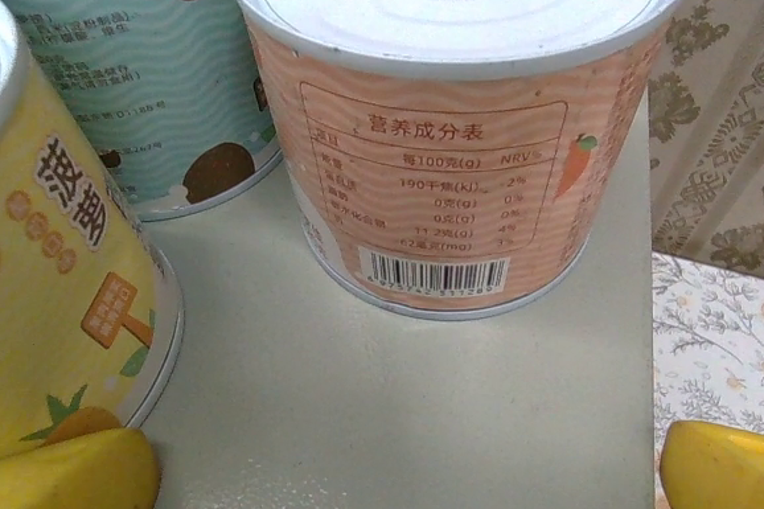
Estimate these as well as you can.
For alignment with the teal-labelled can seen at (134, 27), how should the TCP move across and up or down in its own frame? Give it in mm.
Left by 49 mm, up by 70 mm

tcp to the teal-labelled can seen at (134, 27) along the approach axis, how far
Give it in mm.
About 33 mm

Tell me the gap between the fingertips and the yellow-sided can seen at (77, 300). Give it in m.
About 0.061 m

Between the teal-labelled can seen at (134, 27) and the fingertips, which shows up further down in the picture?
The fingertips

